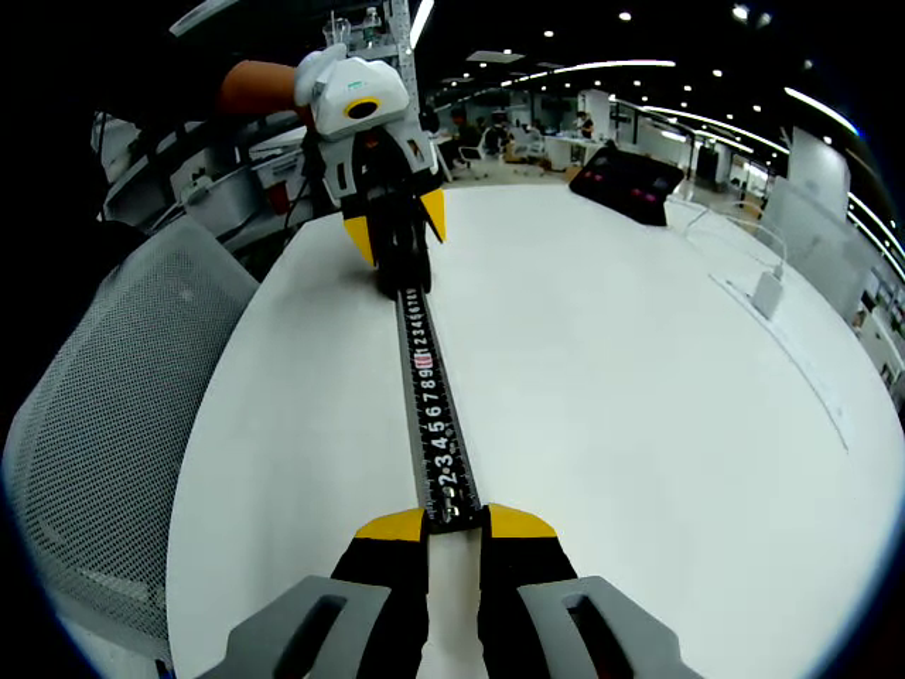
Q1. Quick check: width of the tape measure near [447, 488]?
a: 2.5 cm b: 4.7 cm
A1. a

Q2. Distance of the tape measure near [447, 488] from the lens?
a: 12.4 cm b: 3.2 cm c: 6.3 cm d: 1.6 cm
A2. a

